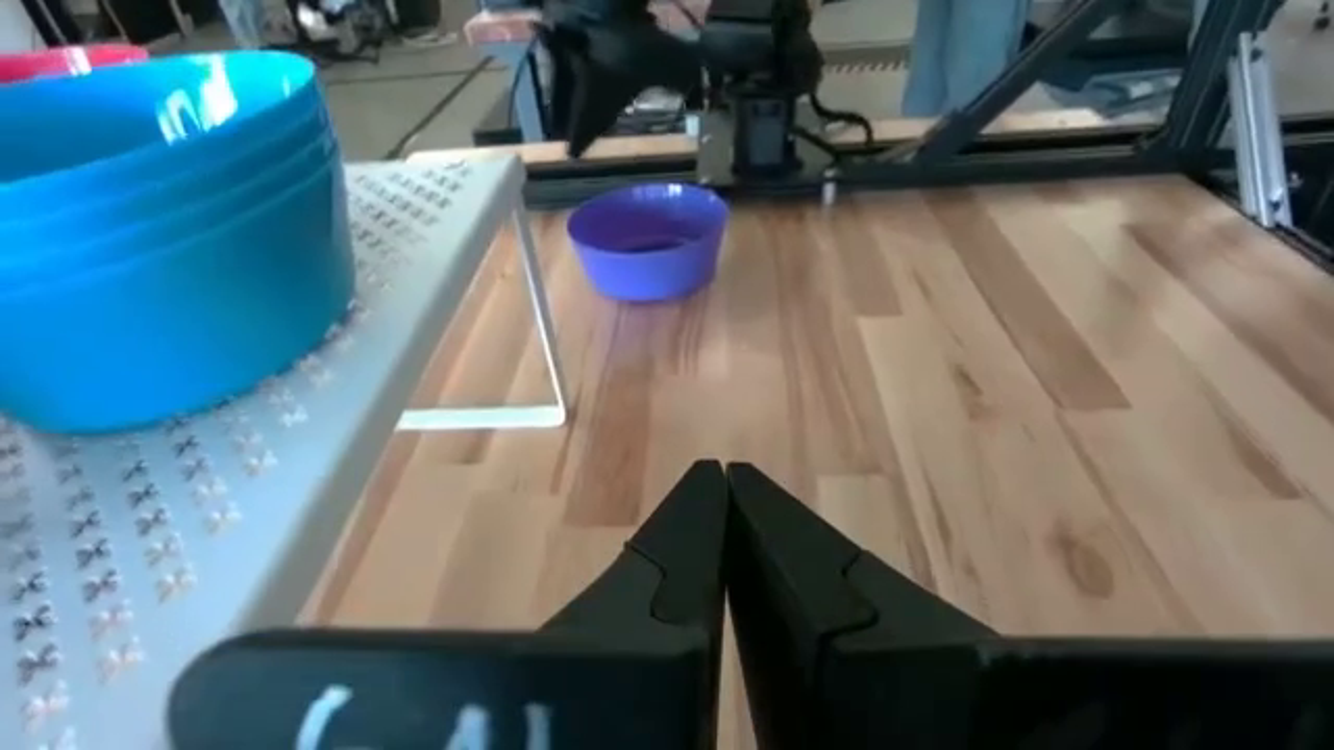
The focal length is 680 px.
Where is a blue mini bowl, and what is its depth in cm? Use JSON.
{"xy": [80, 246], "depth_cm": 13.7}
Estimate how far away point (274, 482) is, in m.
0.156
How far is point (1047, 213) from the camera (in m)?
0.550
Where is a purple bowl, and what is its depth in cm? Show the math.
Pixel: (647, 230)
Edges: (574, 242), (720, 242)
Size in pixels = 720 - 574 = 146 px
Actual size ≈ 11.1 cm
Distance from the camera = focal length × actual size / size in pixels = 680 × 11.1 / 146 = 51.7 cm
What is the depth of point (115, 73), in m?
0.212
